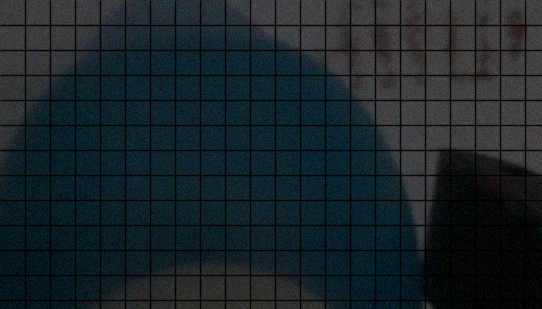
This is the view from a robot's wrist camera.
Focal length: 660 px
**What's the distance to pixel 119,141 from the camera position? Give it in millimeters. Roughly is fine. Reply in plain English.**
Around 87 mm.

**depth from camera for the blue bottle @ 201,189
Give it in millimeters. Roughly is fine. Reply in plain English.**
Around 89 mm.

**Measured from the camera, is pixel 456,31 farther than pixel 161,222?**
Yes.

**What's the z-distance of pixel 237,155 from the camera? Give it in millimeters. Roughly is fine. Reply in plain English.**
It's 93 mm away.

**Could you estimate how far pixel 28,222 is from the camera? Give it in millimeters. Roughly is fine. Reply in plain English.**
Around 73 mm.

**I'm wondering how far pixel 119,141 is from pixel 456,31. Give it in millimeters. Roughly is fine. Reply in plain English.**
I'd say 182 mm.

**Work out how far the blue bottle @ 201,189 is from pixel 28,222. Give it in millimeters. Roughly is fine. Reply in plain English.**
25 mm

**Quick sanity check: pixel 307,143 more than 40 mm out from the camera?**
Yes.

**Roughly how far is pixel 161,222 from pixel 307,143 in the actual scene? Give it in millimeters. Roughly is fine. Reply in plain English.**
Around 28 mm.

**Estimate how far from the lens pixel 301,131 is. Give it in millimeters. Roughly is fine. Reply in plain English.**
About 100 mm.

